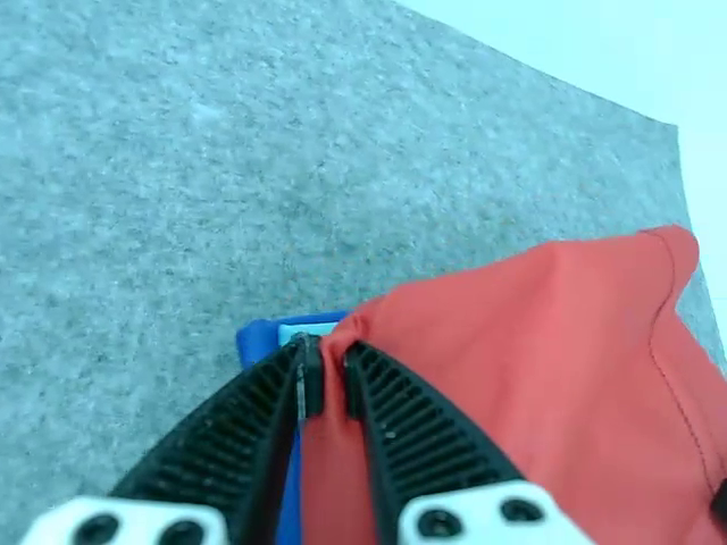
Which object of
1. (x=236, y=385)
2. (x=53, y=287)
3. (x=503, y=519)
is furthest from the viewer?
(x=53, y=287)

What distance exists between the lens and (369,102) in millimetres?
289

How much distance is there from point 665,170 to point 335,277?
35.5 centimetres

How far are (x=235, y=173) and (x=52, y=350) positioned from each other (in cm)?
10.3

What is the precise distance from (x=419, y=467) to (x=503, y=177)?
275mm

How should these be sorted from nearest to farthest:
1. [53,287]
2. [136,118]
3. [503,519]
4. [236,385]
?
[503,519], [236,385], [53,287], [136,118]

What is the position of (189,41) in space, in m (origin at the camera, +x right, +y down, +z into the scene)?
(-0.075, -0.105, 0.242)

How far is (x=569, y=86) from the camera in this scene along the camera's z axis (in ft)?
1.330

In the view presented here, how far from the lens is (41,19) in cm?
21.0

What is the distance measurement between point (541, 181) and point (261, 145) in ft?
0.663

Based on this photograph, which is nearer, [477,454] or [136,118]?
[477,454]

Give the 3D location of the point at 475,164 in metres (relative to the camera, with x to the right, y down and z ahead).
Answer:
(0.077, -0.063, 0.321)

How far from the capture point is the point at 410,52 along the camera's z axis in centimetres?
32.0

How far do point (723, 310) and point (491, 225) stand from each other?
26.9 centimetres

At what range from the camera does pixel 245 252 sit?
0.728ft

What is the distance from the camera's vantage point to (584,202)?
1.213 ft

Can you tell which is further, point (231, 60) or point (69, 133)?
point (231, 60)

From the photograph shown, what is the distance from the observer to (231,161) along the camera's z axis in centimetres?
23.3

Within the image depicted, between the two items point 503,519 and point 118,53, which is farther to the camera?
point 118,53

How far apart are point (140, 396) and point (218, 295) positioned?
4.8 cm

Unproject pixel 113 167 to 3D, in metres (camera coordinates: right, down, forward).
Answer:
(-0.094, -0.039, 0.206)

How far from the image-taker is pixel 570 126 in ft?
1.283

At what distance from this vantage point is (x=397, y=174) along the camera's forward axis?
282 mm
